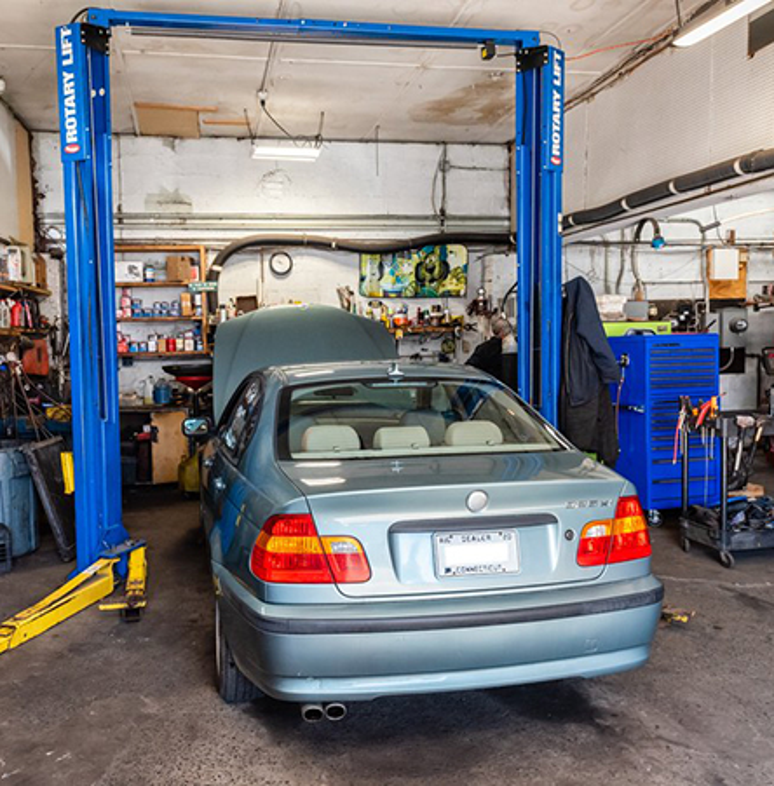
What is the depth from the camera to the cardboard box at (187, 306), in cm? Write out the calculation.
Edges: (185, 292), (187, 317)
Physical size parallel to the image plane ~ 30.3 cm
Size in pixels = sqrt((187 - 185)**2 + (317 - 292)**2) = 25 px
Focal length ~ 780 px
Distance = focal length * physical size / size in pixels = 780 * 30.3 / 25 = 945.4 cm
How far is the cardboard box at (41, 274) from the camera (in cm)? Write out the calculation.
Edges: (39, 254), (42, 289)
Physical size parallel to the image plane ~ 39.5 cm
Size in pixels = sqrt((42 - 39)**2 + (289 - 254)**2) = 35 px
Distance = focal length * physical size / size in pixels = 780 * 39.5 / 35 = 880.3 cm
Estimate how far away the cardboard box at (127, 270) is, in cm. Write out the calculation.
Edges: (115, 272), (143, 272)
Physical size parallel to the image plane ~ 35.0 cm
Size in pixels = 143 - 115 = 28 px
Distance = focal length * physical size / size in pixels = 780 * 35.0 / 28 = 975.0 cm
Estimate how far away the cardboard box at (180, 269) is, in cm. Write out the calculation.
Edges: (165, 271), (196, 271)
Physical size parallel to the image plane ~ 37.1 cm
Size in pixels = 196 - 165 = 31 px
Distance = focal length * physical size / size in pixels = 780 * 37.1 / 31 = 933.5 cm
